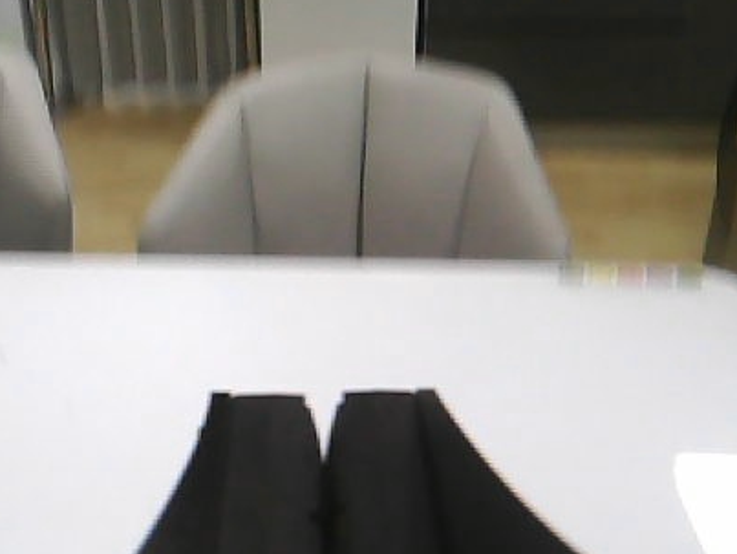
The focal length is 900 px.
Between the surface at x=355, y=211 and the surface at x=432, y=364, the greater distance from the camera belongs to the surface at x=355, y=211.
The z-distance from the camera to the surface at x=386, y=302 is 827 mm.
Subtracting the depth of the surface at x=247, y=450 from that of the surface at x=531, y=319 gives 706 mm.
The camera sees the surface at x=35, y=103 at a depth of 1131 mm.
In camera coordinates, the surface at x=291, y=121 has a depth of 1069 mm.
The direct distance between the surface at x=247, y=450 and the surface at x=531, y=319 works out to 723 mm.
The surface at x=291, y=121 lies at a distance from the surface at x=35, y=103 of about 346 mm.
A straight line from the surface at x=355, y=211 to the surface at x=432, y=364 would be 394 mm long.
